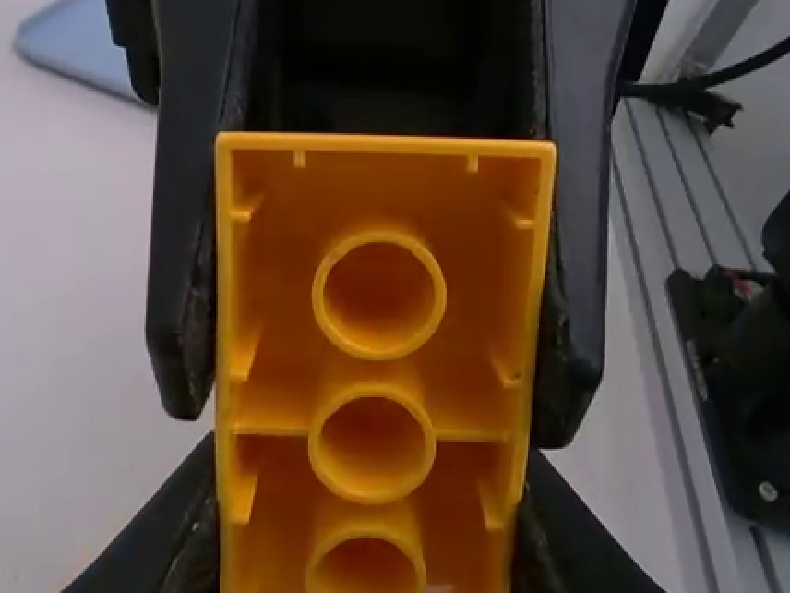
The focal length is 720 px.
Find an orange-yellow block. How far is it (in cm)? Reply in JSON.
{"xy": [384, 259], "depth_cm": 7.4}
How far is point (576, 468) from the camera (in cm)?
40.8
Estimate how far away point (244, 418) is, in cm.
7.5
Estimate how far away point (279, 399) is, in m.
0.075
